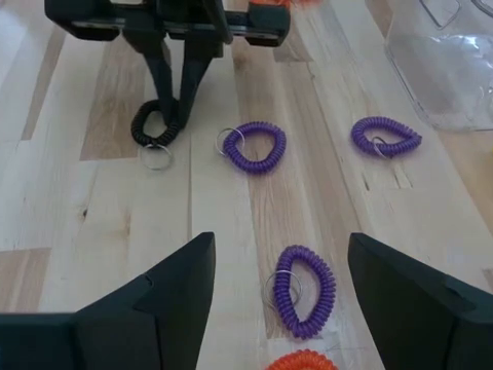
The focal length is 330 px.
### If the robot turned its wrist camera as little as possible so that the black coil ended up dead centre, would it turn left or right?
Left.

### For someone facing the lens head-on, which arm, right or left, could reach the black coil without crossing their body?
Right.

